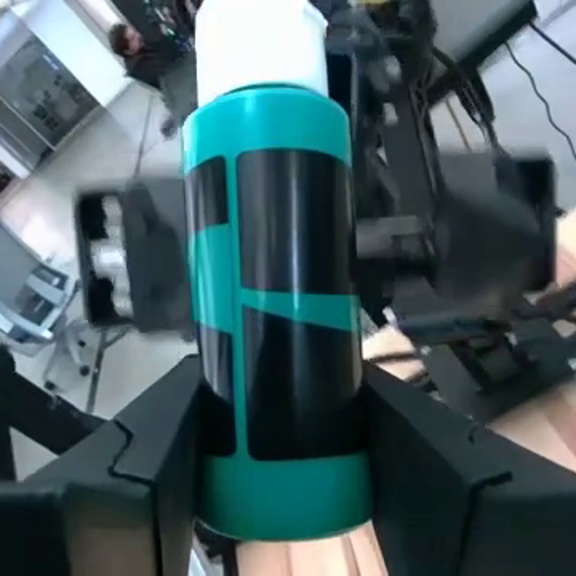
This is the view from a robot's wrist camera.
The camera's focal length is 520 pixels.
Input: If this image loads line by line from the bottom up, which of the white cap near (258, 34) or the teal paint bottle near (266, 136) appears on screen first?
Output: the teal paint bottle
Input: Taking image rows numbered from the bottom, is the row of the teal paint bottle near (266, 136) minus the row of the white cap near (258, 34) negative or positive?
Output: negative
